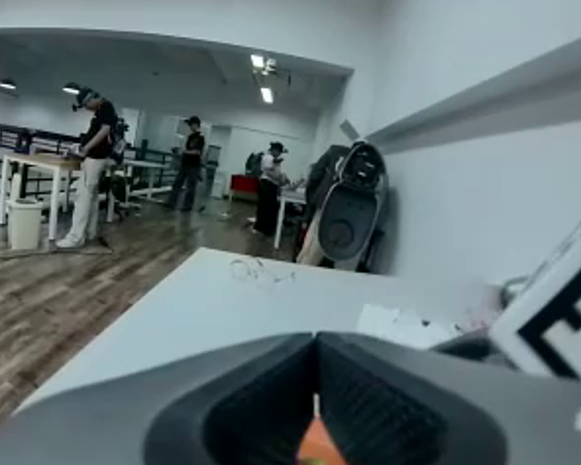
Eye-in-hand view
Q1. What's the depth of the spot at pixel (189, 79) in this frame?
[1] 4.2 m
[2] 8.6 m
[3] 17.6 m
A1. 1

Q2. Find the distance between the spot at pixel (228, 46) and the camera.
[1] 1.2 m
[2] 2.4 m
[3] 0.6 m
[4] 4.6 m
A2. 2

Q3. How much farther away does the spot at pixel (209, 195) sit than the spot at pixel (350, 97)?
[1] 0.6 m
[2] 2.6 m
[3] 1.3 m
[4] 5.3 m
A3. 2

